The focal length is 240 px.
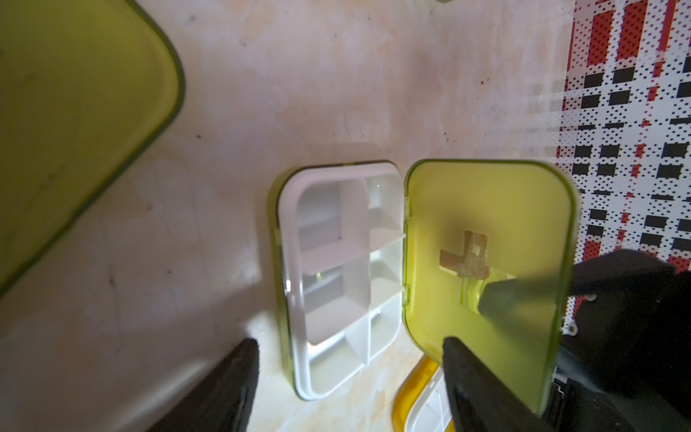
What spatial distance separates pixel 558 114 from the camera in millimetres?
368

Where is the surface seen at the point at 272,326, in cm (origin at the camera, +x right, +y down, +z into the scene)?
(-3.2, 4.5, 10.2)

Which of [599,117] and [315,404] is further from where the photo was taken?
[599,117]

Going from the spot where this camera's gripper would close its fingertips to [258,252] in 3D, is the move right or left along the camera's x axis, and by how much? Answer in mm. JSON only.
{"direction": "left", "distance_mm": 34}

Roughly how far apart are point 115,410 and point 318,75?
0.124 metres

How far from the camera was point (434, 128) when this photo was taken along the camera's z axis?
15.8cm

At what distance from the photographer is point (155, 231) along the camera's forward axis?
7.1 centimetres

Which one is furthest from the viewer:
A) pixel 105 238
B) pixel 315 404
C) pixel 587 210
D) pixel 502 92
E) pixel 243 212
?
pixel 587 210

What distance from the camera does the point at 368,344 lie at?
11.4 cm

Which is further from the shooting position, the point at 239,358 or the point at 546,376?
the point at 546,376

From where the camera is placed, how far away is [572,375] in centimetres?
12.1

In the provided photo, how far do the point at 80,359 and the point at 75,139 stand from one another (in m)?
0.054

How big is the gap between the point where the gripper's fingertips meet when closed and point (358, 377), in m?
0.066

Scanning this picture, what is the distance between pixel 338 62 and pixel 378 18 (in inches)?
1.30

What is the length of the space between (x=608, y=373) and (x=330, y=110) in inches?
6.97

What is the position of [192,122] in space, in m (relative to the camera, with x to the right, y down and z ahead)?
(-0.047, -0.026, 0.073)

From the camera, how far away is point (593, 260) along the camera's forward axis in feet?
0.401

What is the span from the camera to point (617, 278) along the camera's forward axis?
10.5 centimetres

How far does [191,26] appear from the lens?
0.069 m

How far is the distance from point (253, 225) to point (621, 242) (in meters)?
0.639

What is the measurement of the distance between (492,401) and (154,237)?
10.4 centimetres

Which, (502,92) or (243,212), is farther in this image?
(502,92)

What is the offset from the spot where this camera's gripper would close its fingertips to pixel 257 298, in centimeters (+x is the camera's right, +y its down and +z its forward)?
(-3.6, -1.9, 0.0)

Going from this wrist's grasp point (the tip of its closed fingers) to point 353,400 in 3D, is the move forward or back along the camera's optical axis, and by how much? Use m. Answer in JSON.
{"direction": "forward", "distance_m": 0.051}

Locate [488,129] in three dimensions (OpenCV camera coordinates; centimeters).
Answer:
(12.4, -6.9, 21.3)

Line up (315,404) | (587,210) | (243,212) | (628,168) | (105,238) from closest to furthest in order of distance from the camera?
(105,238) < (243,212) < (315,404) < (628,168) < (587,210)

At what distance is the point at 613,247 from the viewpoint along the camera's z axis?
0.449 meters
